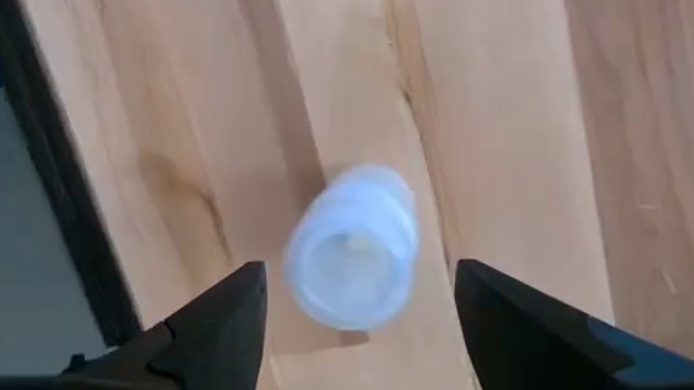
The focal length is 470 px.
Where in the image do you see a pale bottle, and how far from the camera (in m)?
[350, 245], 0.133 m

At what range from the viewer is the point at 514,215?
6.61 inches

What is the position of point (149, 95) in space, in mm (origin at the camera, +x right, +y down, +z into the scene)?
(-75, -37, 173)

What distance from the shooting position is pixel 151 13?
0.542 feet

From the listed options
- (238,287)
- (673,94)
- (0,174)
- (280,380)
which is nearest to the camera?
(238,287)

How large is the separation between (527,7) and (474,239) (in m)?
0.079

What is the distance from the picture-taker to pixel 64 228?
192 mm

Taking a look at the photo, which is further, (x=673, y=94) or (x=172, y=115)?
(x=172, y=115)

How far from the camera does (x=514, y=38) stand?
6.05 inches

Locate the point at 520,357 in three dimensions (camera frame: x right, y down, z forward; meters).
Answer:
(0.029, 0.027, 0.079)

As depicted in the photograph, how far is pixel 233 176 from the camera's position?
0.580 feet

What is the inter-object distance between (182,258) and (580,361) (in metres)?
0.159

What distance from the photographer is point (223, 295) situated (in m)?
0.084

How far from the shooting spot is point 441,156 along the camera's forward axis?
0.544ft

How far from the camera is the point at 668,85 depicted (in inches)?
5.98

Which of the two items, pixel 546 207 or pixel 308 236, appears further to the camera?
pixel 546 207

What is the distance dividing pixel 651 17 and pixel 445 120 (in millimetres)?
68

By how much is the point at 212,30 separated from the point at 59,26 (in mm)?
61
